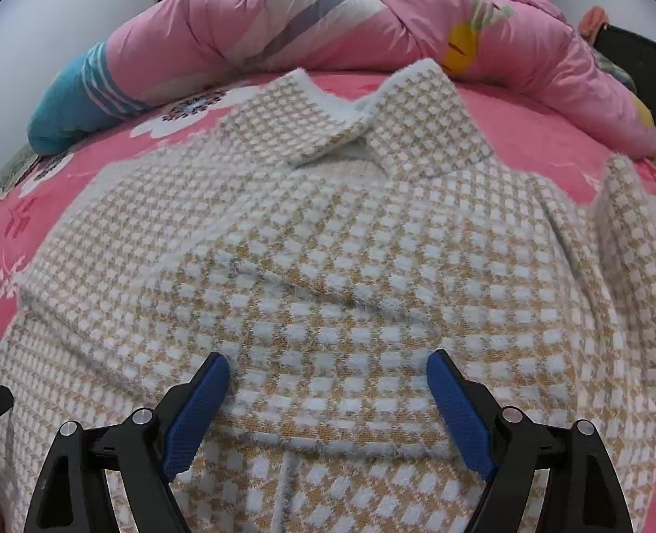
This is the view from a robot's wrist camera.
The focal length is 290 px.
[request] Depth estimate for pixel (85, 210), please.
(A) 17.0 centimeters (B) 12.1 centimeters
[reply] A
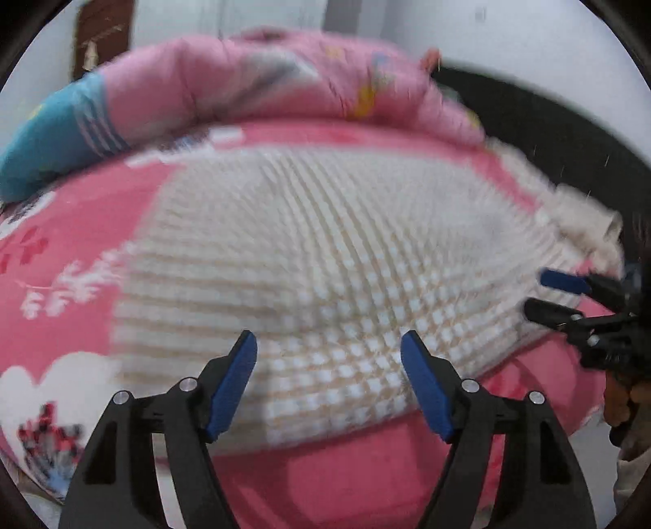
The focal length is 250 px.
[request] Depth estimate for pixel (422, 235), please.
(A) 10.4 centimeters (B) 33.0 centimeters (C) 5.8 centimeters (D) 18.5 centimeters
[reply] D
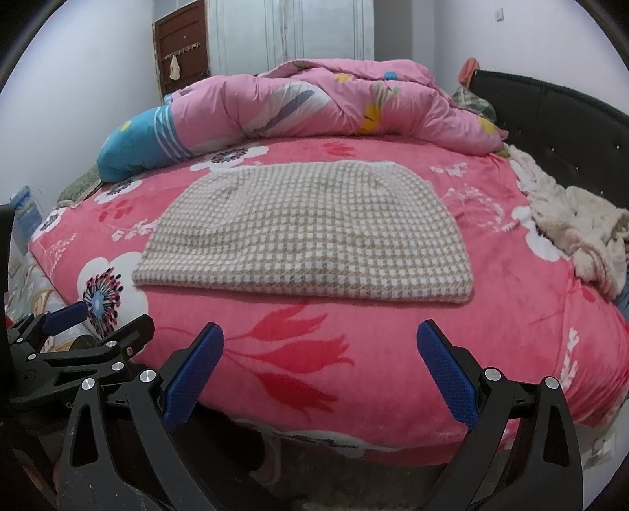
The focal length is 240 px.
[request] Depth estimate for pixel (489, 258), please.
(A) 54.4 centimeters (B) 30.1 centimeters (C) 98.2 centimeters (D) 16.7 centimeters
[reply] B
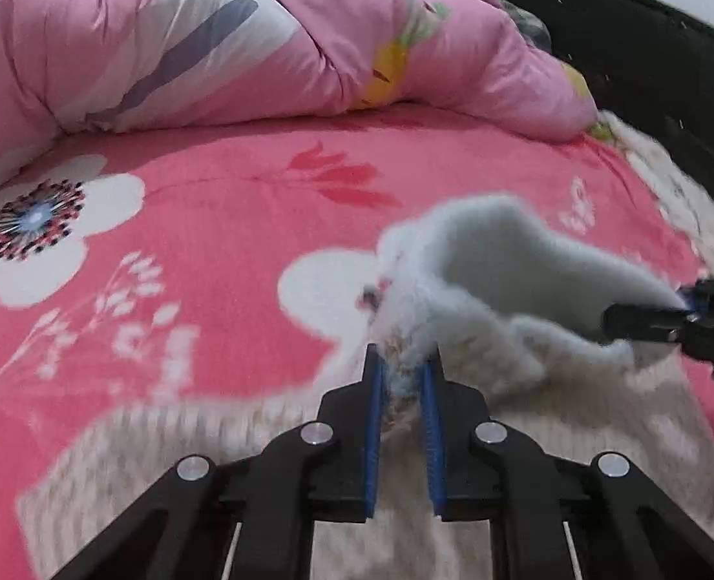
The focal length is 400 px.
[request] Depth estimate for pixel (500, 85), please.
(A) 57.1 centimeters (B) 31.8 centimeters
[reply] A
